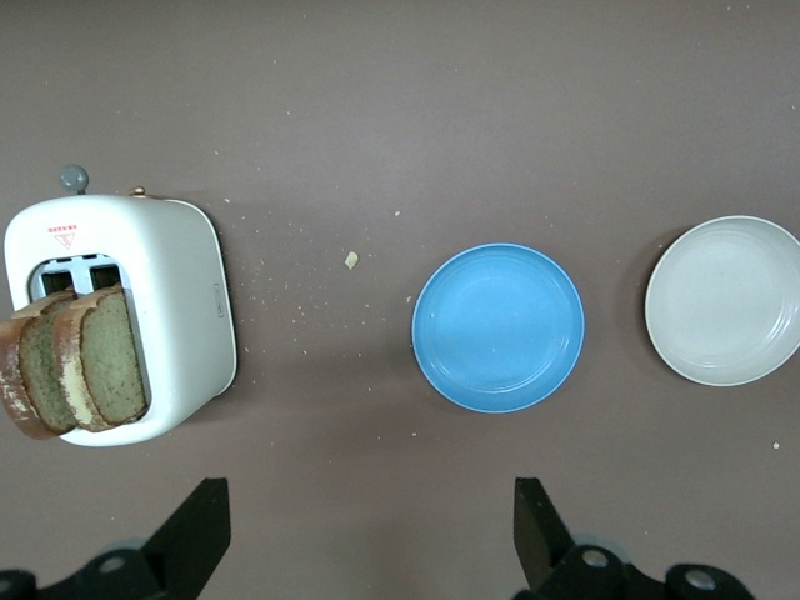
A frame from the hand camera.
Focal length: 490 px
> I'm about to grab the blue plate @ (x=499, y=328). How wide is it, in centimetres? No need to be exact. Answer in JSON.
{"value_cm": 20}
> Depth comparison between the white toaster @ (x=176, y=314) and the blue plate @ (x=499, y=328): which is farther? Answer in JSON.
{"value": "blue plate"}
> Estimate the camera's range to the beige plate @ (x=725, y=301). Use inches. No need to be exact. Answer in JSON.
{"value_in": 22}
